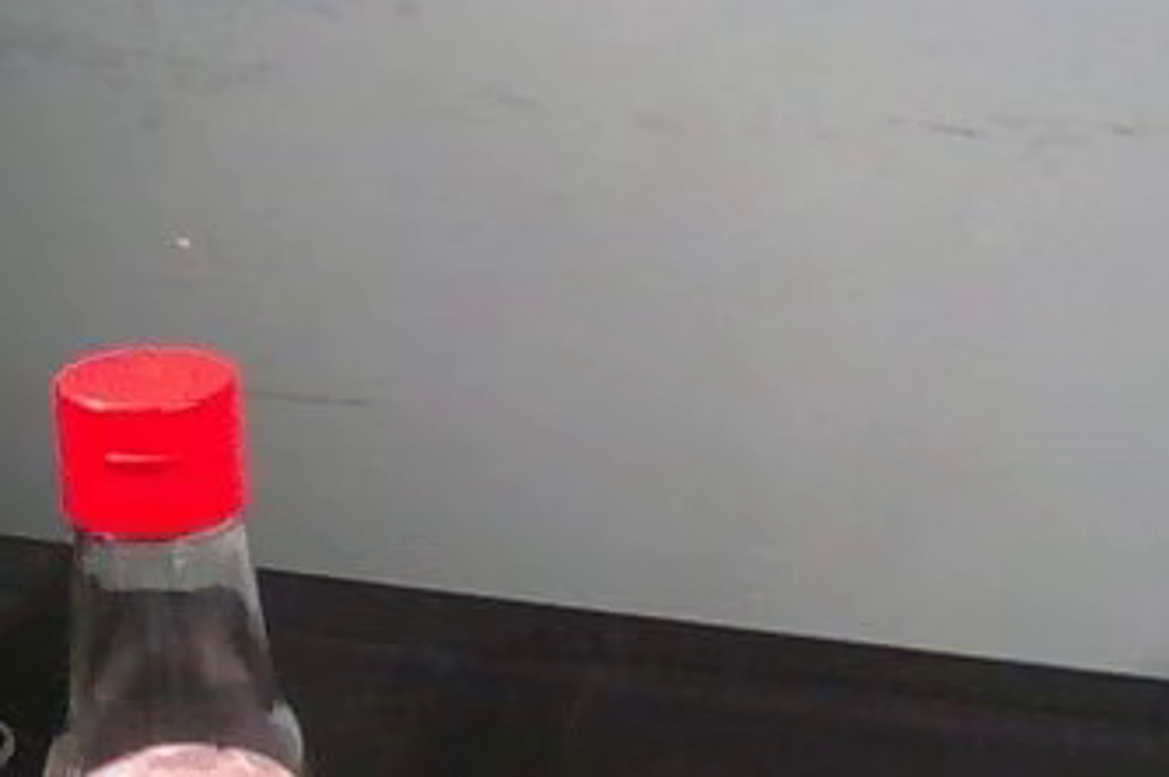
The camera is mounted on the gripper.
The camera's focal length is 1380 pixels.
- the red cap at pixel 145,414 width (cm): 2.8
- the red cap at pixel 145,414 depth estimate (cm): 20.8
